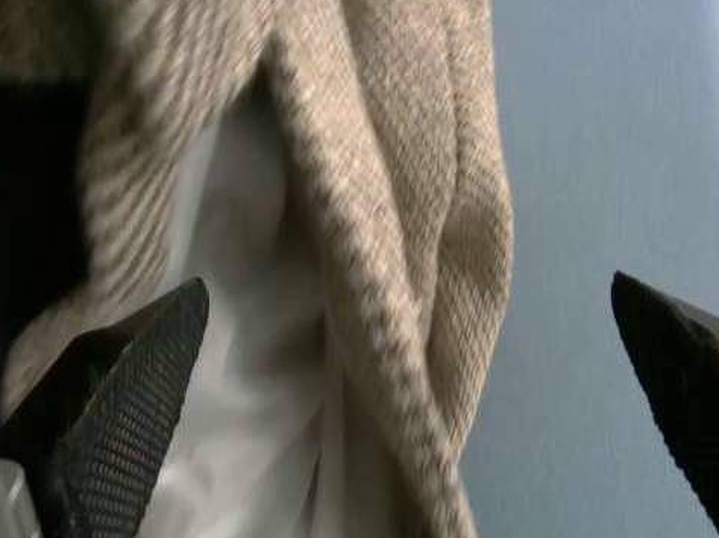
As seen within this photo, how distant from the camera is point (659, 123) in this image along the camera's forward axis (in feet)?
1.48

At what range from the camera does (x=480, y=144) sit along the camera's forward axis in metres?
0.23

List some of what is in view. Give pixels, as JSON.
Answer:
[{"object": "garment", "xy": [390, 158]}]

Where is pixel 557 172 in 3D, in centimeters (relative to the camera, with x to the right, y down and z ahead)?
(19.1, -7.0, 47.5)

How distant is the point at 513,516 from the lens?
17.56 inches

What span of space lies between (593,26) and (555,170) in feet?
0.37

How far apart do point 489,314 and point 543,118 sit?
0.30m

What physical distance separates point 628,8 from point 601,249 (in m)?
0.18

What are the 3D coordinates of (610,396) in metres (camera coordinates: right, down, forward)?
(0.224, 0.085, 0.430)

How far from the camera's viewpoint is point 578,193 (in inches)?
18.32

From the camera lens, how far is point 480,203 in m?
0.24

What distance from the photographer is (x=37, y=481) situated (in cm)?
7.2

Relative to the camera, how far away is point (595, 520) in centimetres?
42.0

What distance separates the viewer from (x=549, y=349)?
1.492ft

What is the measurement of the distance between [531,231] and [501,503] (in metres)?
0.20
